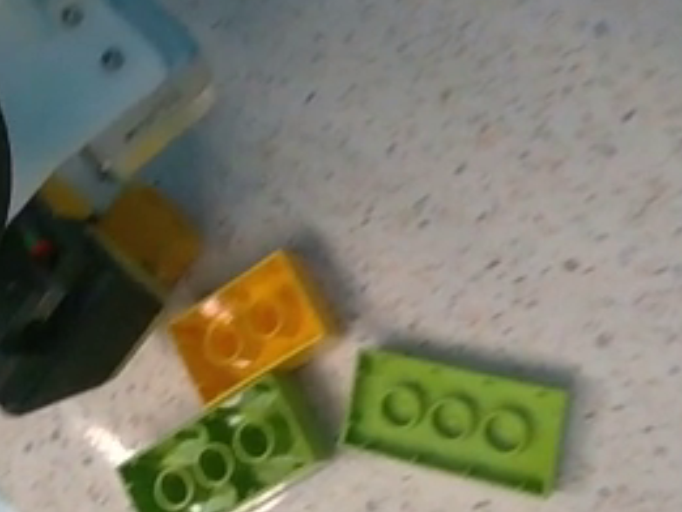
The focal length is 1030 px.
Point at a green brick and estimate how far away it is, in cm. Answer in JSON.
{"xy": [432, 414], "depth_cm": 30.8}
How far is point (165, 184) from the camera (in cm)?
37.4
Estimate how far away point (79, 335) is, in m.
0.29
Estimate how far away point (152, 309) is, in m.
0.32
